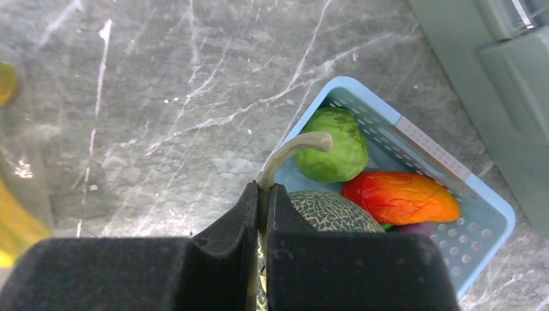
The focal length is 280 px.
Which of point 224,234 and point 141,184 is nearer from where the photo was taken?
point 224,234

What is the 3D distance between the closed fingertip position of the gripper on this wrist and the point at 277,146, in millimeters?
162

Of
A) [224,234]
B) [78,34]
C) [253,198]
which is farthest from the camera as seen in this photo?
[78,34]

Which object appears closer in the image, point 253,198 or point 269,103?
point 253,198

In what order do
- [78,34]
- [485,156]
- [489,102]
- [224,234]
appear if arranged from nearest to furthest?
[224,234] < [489,102] < [78,34] < [485,156]

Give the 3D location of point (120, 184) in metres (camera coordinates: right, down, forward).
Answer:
(-0.172, 0.033, 0.301)

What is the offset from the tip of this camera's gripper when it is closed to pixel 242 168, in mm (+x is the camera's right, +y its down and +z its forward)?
(-35, -3, 159)

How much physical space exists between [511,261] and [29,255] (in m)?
0.456

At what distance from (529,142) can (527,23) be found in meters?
0.107

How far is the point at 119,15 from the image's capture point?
0.286 m

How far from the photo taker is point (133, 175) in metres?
0.301

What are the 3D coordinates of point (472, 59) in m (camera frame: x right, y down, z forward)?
(0.176, -0.086, 0.253)

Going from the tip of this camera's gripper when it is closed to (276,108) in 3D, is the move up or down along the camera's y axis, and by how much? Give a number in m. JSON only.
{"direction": "up", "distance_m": 0.068}

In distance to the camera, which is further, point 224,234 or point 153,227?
point 153,227

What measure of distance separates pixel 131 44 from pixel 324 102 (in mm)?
209

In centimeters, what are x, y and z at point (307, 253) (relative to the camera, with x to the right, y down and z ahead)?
(0.3, 1.1, 3.2)

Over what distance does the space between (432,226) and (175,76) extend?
31.7cm

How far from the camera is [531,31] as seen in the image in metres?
0.189

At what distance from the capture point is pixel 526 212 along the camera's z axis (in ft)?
1.062

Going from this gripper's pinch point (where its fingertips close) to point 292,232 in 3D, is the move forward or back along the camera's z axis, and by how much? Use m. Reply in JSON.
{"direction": "back", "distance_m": 0.115}

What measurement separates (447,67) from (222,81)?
24.0 cm

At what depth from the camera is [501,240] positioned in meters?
0.244

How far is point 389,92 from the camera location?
311mm

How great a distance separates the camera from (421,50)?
12.17 inches

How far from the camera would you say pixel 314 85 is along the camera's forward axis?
30.5 centimetres

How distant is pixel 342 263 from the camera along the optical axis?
0.031m

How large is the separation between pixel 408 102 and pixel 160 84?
0.271 meters
